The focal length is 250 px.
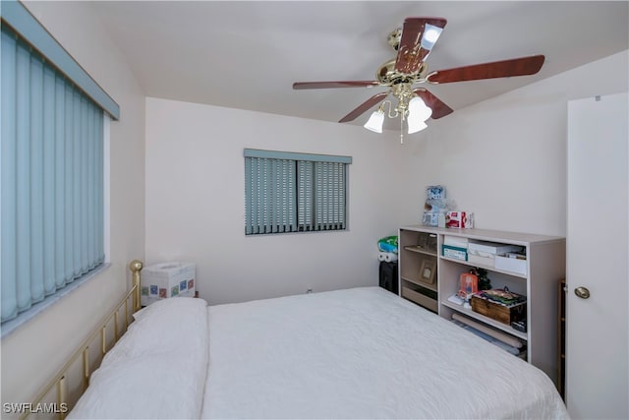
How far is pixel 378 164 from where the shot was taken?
330cm

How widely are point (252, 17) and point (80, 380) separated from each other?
1.93 metres

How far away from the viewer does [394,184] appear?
339 centimetres

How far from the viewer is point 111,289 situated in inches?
58.1

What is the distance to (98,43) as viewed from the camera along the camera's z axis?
1.32 m

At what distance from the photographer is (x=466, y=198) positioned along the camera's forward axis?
8.48 feet

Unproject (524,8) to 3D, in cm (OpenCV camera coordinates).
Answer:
(106, -102, 127)

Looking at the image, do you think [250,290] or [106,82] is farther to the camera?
[250,290]

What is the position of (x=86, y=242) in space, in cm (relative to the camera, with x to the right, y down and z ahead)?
(-109, 16, 121)

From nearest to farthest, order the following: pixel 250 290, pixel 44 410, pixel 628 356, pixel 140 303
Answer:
pixel 44 410, pixel 628 356, pixel 140 303, pixel 250 290

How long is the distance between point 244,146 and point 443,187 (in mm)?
2220

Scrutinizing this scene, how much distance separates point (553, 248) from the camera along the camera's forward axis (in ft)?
5.87

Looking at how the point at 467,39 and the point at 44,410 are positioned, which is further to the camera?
the point at 467,39

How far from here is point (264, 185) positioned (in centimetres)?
275

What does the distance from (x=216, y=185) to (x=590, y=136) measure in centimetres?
283

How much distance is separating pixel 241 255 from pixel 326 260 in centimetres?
99

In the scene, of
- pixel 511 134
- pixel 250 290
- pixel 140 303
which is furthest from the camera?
pixel 250 290

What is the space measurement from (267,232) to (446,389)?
2.09 meters

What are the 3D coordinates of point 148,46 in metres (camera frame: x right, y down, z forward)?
(-1.04, -1.02, 1.57)

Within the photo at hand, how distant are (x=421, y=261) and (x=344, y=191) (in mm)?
1204

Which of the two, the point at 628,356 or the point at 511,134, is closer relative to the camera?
the point at 628,356

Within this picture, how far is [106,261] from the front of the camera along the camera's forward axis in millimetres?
1438

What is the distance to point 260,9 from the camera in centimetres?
127
